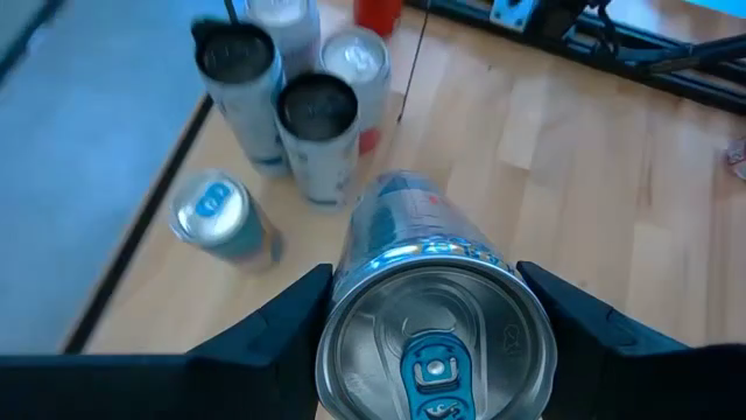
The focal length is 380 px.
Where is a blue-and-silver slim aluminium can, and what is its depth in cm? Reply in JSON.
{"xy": [218, 219], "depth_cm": 24.5}
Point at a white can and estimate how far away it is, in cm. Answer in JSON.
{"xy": [317, 100], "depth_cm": 25.1}
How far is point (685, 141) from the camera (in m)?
0.502
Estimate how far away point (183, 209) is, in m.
0.245
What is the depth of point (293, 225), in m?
0.378
